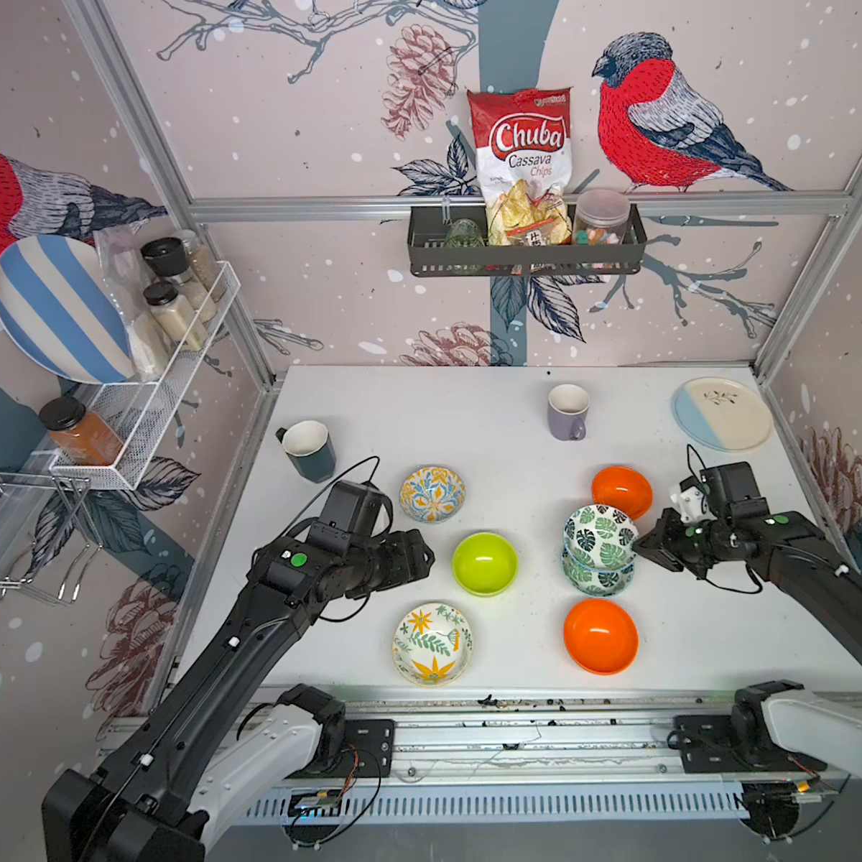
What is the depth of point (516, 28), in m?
0.774
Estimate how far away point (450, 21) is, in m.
0.760
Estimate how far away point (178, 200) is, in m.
0.913
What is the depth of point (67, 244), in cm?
70.5
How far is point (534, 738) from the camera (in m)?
0.757
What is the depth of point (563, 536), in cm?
85.4
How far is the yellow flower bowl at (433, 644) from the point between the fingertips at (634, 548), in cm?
35.5
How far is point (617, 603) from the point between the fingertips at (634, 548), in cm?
10.1
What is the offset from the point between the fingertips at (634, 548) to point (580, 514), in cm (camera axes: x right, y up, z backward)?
-8.0, 4.6, -4.4
